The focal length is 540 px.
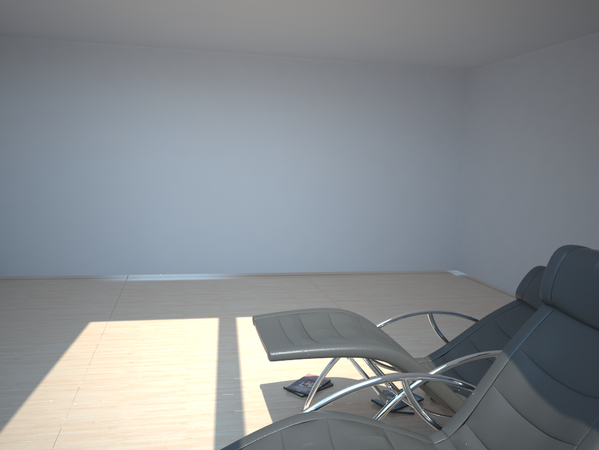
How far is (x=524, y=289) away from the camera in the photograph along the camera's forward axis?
347cm

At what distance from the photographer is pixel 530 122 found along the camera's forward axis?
6.35 m

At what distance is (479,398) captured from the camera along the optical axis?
234 cm

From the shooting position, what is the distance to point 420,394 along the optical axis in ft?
12.3

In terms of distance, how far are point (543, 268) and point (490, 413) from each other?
154 cm

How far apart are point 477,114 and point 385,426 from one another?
6085mm

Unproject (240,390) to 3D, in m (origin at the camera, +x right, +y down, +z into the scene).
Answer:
(-0.41, 1.14, 3.73)

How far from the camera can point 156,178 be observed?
6.93 m

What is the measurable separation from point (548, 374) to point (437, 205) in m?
5.79

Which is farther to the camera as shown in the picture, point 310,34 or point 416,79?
point 416,79

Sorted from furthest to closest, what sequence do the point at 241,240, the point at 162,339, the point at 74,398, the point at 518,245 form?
1. the point at 241,240
2. the point at 518,245
3. the point at 162,339
4. the point at 74,398

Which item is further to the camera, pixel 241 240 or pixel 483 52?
pixel 241 240

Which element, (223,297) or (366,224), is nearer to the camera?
(223,297)

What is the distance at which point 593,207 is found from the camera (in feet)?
17.6

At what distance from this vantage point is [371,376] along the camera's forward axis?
4.04 metres

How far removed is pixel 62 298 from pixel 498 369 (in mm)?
4986

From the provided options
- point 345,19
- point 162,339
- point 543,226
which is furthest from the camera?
point 543,226

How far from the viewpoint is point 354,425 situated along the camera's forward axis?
2.19 meters

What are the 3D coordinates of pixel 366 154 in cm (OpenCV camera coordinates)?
(93, -98, 750)

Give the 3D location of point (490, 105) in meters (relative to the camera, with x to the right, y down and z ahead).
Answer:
(2.54, -1.58, 7.15)

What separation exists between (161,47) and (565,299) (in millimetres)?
5863

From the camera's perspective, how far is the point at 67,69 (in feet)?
21.5

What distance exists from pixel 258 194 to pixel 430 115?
8.83 feet
